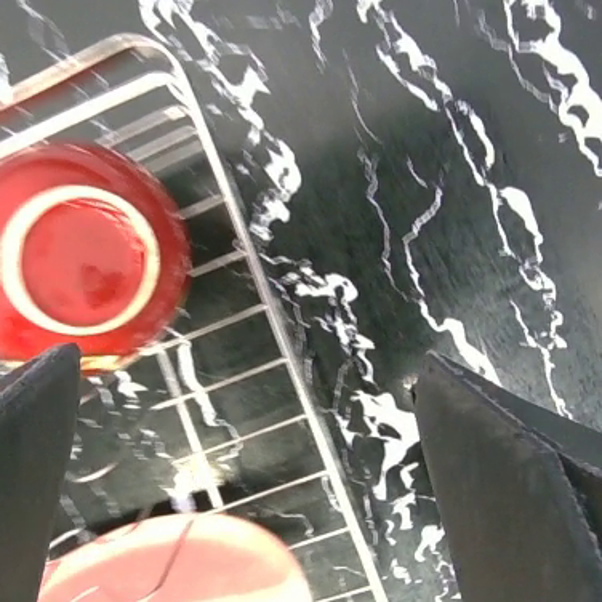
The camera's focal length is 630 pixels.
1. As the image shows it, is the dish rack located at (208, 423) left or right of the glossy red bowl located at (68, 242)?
Right
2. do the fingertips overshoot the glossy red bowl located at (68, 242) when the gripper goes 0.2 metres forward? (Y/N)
Y
